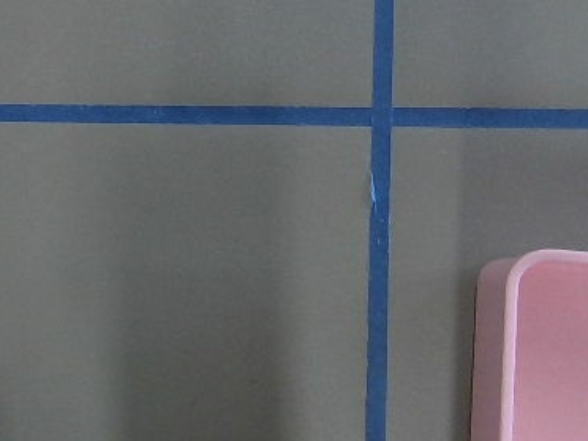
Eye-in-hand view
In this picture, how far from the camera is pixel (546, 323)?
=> about 15.0 inches
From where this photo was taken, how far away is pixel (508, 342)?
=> about 11.2 inches
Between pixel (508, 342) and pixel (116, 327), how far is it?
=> about 8.2 inches
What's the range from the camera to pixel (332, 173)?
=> about 15.3 inches
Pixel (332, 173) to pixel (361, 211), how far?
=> about 1.0 inches
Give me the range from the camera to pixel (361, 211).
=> about 15.3 inches
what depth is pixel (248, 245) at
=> about 15.4 inches
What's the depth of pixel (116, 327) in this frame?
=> about 15.6 inches
